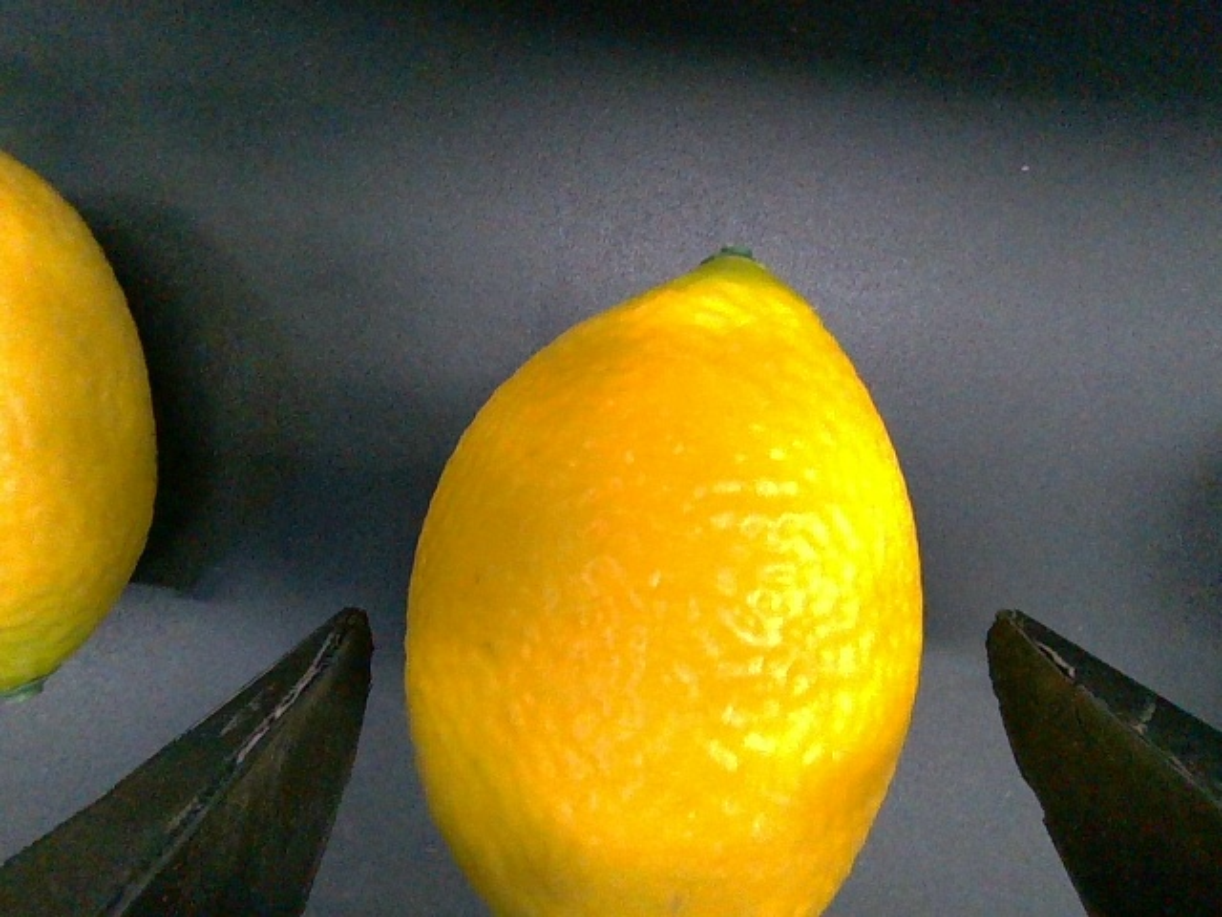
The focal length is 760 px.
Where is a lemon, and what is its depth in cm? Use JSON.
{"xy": [671, 595], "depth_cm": 6.8}
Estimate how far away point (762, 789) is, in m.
0.07
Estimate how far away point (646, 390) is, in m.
0.07
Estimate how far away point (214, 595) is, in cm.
13.2
